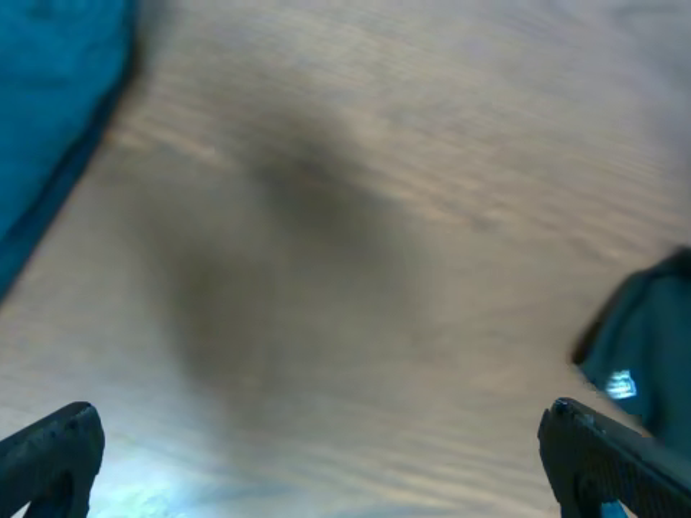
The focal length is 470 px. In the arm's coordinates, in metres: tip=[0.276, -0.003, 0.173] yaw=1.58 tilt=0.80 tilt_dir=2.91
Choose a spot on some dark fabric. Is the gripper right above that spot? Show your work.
Dark fabric: pixel (680, 347)
Going straight down, the gripper lands at: (244, 414)
Error right in the image ≈ 0.312 m
Error up in the image ≈ 0.048 m
Image right, in the arm's axes = (cos(yaw), sin(yaw)) = (cos(1.58), sin(1.58)) = (-0.009, 1.000)
Image up, in the arm's axes = (-sin(yaw), cos(yaw)) = (-1.000, -0.009)
Move = error right · image right + error up · image up = 0.312 · (-0.009, 1.000) + 0.048 · (-1.000, -0.009) = (-0.051, 0.312) m
New position = tip + move = (0.276, -0.003) + (-0.051, 0.312) = (0.225, 0.309) m
Distance to move = √((-0.051)² + 0.312²) = 0.316 m
Lined up (within 0.02 m)? 0.316 ≥ 0.02, so no
